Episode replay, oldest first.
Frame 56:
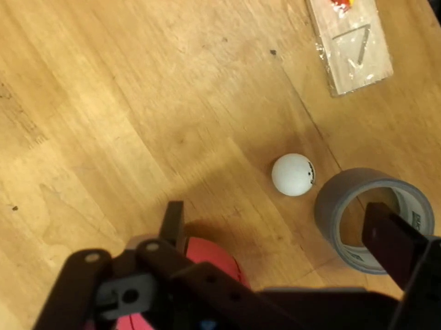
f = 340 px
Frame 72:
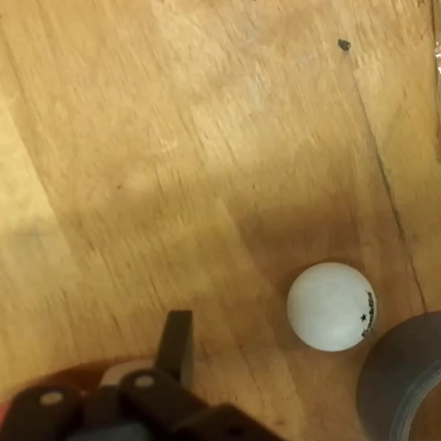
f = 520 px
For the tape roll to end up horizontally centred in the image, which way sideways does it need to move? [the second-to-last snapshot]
Left.
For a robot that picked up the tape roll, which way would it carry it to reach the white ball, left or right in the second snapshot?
Left.
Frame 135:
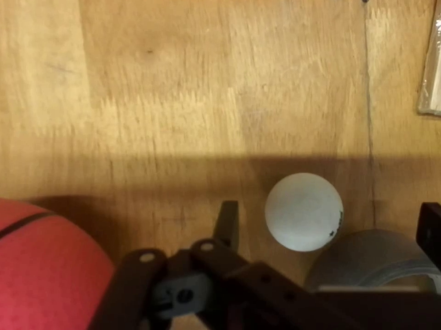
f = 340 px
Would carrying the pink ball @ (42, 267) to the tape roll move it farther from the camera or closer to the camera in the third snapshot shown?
Farther.
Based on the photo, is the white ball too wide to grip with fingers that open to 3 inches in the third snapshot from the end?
No.
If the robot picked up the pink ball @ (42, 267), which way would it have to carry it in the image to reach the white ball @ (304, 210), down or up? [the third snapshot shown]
Up.
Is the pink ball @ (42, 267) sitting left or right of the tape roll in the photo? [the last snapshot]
Left.
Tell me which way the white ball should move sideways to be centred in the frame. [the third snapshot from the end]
Left.
